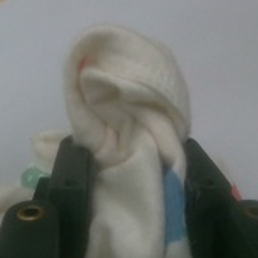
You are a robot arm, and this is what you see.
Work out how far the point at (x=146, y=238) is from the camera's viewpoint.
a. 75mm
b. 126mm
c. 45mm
a
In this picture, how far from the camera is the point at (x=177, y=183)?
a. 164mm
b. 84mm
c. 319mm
b
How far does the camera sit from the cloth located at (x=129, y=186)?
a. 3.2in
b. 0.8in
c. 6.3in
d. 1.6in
a
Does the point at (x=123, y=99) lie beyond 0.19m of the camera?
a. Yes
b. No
b
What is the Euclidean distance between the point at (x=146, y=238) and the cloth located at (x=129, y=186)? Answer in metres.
0.013m
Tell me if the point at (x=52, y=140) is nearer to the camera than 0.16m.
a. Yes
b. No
a
